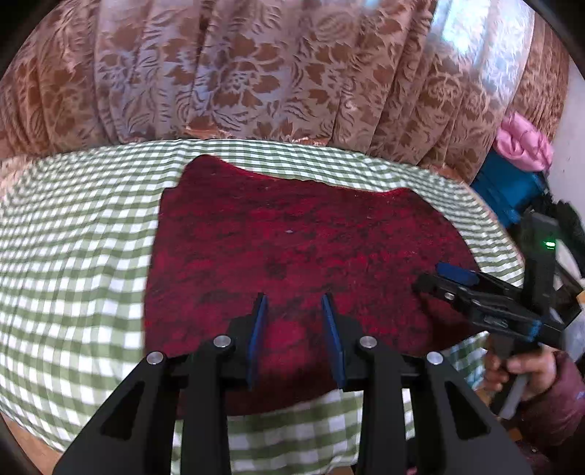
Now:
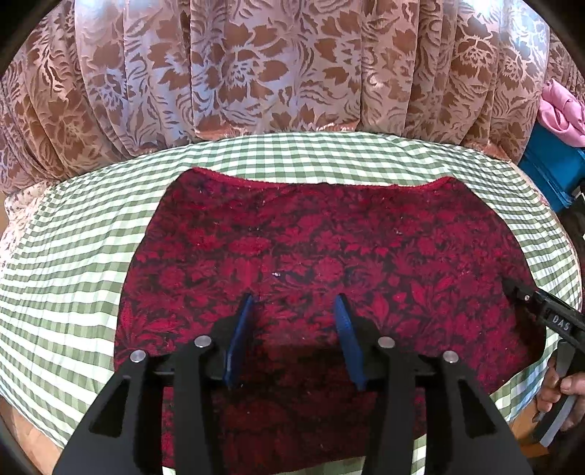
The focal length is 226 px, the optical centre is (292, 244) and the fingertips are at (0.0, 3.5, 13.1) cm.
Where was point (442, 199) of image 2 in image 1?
[402, 206]
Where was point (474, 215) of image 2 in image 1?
[429, 221]
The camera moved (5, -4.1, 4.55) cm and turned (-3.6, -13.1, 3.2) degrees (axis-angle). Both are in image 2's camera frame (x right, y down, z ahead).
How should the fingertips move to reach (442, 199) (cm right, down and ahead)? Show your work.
Match in image 1: (402, 206)
Lens distortion: too large to triangulate
Estimated depth ~ 21.2 cm
Right of the camera ~ 17.2 cm
Down from the camera ~ -5.1 cm
Offset = (right, down, depth) - fingertips = (17.2, -5.1, 21.2) - (0.0, 3.5, 13.1) = (17.2, -8.6, 8.1) cm
If I closed now, would that point be between the fingertips? no
